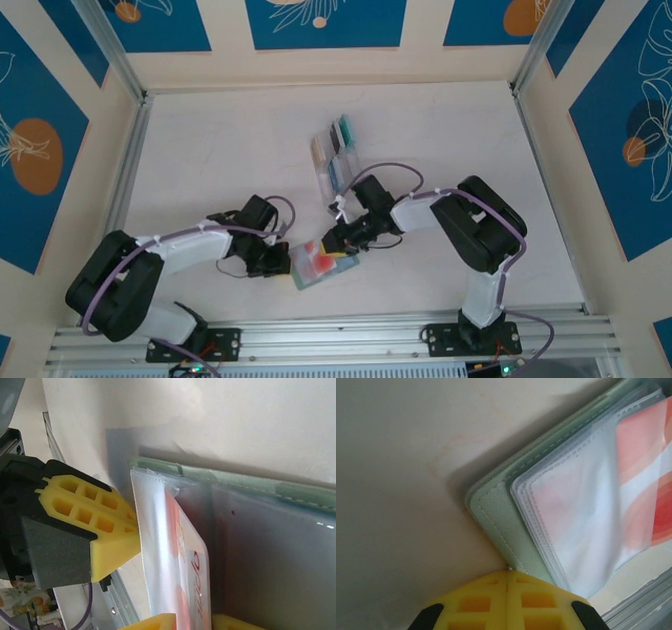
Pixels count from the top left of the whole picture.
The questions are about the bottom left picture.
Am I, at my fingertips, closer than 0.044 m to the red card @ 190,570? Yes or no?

yes

